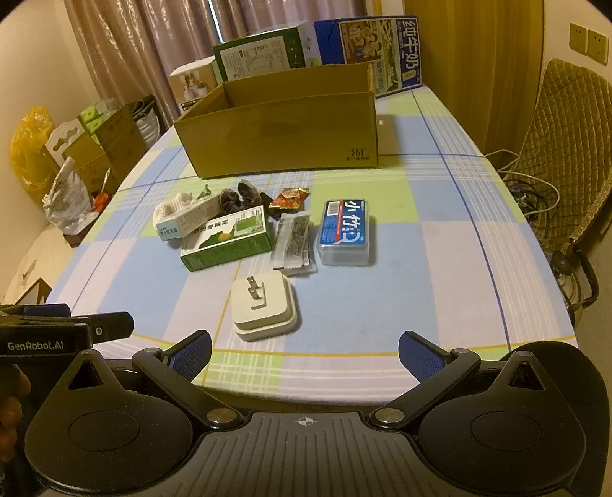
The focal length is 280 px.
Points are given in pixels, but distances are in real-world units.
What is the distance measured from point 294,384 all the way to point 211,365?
3.47 inches

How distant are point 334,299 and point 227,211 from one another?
8.01 inches

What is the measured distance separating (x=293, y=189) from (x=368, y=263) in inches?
6.49

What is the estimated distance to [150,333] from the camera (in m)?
0.303

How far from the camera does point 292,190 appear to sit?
40.6 centimetres

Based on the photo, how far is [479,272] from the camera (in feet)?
0.917

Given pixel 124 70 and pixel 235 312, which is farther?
pixel 124 70

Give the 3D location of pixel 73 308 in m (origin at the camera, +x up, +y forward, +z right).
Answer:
(-0.072, 0.354, -0.384)

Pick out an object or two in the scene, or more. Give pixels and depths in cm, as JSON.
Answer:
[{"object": "blue label", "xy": [346, 233], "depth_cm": 30.9}, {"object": "white square plug adapter", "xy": [264, 306], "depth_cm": 26.8}, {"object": "small red snack wrapper", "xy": [289, 199], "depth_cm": 38.6}]

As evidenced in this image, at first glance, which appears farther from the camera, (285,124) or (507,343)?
(285,124)

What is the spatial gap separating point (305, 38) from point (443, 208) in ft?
1.698

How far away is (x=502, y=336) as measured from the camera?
8.98 inches

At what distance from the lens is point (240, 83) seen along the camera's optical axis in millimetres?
538

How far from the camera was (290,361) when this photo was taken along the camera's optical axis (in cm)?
25.9

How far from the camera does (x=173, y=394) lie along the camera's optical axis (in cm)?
6.3

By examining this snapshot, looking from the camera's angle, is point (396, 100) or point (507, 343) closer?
point (507, 343)

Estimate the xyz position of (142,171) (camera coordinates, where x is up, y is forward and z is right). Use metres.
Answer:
(0.236, 0.617, -0.416)

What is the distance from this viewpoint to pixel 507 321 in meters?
0.235
